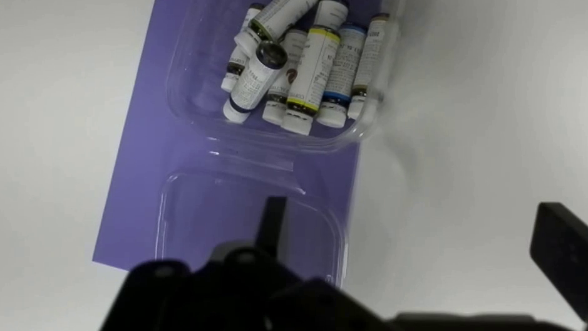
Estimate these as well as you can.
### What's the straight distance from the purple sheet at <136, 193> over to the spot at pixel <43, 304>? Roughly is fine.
16 centimeters

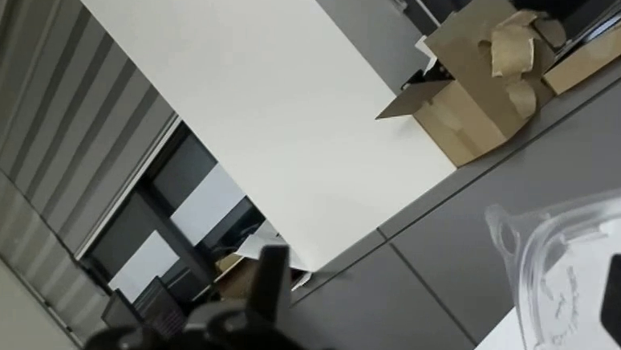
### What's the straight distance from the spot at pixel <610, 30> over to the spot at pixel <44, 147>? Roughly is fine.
349 centimeters

